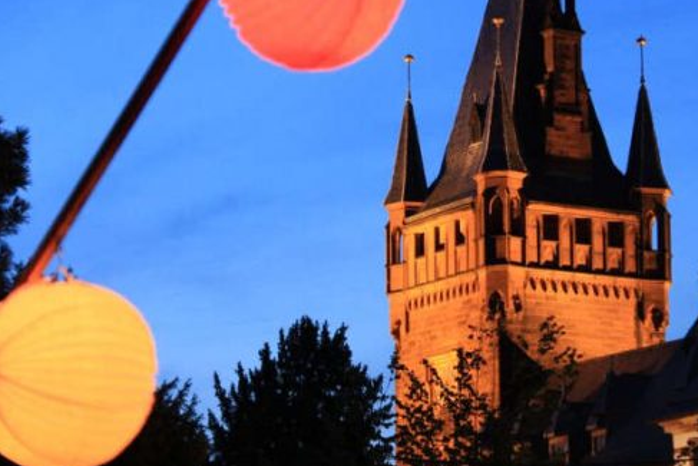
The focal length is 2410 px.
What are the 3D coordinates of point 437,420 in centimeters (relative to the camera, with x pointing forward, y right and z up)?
(4744, 175, -370)

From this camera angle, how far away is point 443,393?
1945 inches

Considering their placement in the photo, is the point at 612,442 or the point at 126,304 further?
the point at 612,442

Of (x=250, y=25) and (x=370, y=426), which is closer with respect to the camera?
(x=250, y=25)

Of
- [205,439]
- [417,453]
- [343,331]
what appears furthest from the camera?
[343,331]

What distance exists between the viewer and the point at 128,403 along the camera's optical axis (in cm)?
885

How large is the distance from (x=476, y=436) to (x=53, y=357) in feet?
123

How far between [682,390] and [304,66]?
178ft

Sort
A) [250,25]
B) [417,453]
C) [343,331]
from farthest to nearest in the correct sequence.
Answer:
[343,331] → [417,453] → [250,25]

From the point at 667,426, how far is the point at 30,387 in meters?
52.3

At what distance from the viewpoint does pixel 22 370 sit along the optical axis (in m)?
8.80

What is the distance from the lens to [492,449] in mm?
45307

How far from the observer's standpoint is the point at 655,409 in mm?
68395

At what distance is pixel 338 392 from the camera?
181 ft

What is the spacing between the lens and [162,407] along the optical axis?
28595 millimetres

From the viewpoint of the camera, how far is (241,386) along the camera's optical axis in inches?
2441

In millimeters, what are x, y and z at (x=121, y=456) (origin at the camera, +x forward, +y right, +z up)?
(25758, -2432, -2386)

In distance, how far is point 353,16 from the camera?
27.0 ft

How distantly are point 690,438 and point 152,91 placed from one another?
169 feet

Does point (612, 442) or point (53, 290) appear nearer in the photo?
point (53, 290)

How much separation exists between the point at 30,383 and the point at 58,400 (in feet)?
0.40

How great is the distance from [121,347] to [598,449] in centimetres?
6369

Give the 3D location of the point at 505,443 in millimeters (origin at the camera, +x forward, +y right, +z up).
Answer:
(44895, 2913, -3928)
